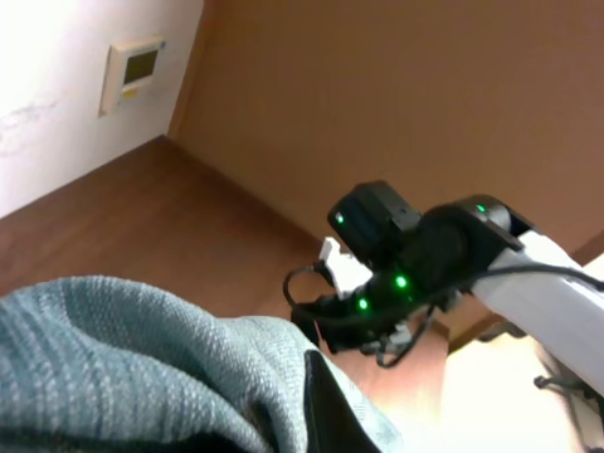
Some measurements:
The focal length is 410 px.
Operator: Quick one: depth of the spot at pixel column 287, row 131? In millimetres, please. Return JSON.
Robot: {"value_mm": 846}
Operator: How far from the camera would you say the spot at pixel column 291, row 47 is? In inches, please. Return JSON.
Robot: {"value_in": 30.1}
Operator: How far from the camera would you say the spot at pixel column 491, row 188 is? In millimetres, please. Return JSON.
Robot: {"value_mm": 753}
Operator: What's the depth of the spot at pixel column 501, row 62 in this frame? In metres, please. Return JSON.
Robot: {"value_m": 0.660}
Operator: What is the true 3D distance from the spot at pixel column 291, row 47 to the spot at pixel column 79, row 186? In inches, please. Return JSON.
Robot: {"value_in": 18.4}
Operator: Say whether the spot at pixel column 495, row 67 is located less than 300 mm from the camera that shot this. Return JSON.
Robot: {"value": false}
